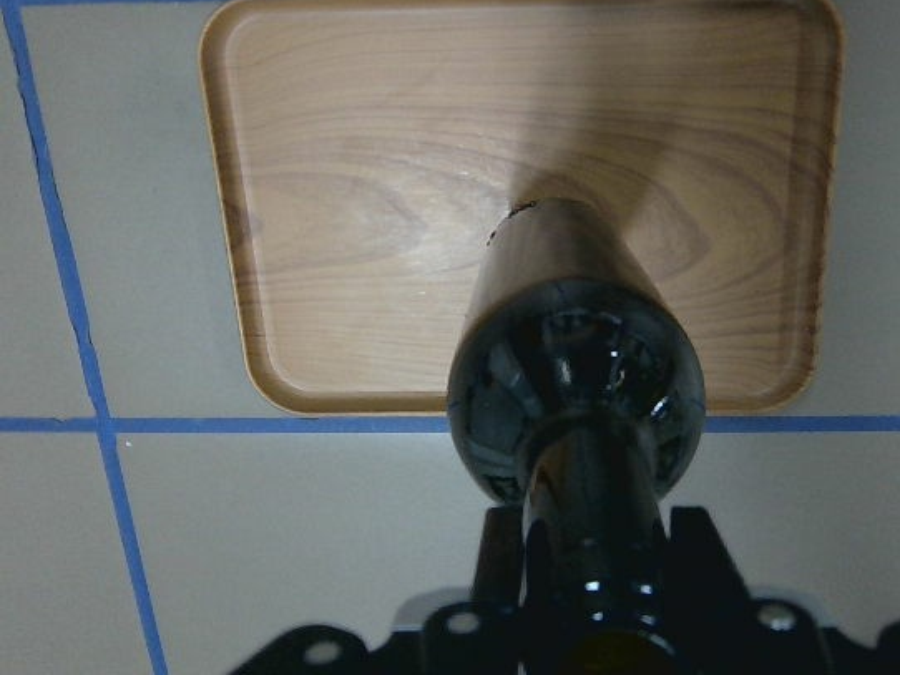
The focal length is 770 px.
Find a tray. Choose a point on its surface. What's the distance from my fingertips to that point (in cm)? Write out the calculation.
Where the fingertips would meet: at (595, 555), depth ~ 16.0 cm
Tray: at (386, 120), depth ~ 38.4 cm
Ahead = object depth - fingertip depth = 38.4 - 16.0 = 22.4 cm
Right of the fingertips ~ -8.8 cm
Down from the fingertips ~ -13.6 cm
Straight-line distance = sqrt(ahead**2 + right**2 + down**2) = sqrt(22.4**2 + (-8.8)**2 + (-13.6)**2) = 27.6 cm
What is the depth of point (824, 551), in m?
0.457
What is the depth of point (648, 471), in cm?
16.8
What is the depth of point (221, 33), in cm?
37.3
